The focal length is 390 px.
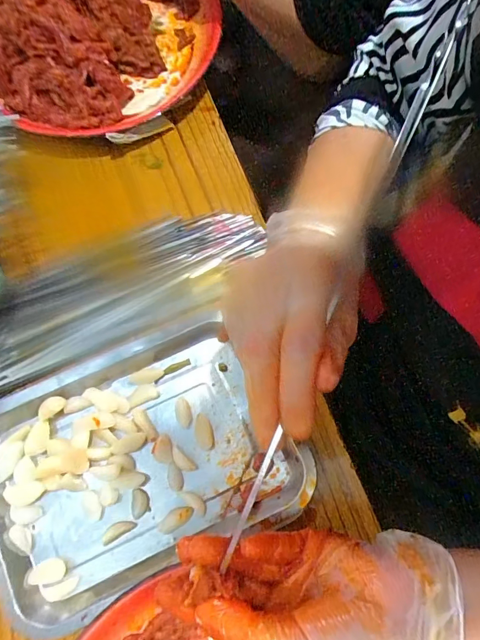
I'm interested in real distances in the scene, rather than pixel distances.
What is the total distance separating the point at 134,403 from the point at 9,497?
118 mm

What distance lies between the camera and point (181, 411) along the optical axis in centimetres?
33.6

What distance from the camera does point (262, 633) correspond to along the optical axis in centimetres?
17.4

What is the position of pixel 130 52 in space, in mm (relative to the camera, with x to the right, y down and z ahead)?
(-114, -283, 464)

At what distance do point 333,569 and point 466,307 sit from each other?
0.166 m

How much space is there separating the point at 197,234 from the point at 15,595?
33.8cm

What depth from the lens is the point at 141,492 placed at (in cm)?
31.6

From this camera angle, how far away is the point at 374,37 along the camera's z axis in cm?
32.5

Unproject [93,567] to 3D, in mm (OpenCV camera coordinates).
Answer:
(-114, 198, 299)

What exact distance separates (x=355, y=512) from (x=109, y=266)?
0.319 m

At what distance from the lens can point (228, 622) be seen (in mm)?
178

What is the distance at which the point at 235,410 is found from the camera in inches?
13.15

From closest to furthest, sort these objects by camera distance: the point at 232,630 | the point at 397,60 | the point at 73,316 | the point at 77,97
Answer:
the point at 232,630 < the point at 397,60 < the point at 73,316 < the point at 77,97

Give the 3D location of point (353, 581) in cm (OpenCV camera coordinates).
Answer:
(6.0, 13.7, 18.5)

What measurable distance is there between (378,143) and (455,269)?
0.448ft

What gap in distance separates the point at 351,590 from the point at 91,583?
216mm

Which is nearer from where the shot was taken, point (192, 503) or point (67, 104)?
point (192, 503)

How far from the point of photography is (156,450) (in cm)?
32.0

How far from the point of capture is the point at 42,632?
271 millimetres

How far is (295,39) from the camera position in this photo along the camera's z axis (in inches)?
16.35

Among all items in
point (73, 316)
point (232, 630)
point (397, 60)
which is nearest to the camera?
point (232, 630)

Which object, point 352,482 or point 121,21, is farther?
point 121,21

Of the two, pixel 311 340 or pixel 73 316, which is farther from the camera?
pixel 73 316
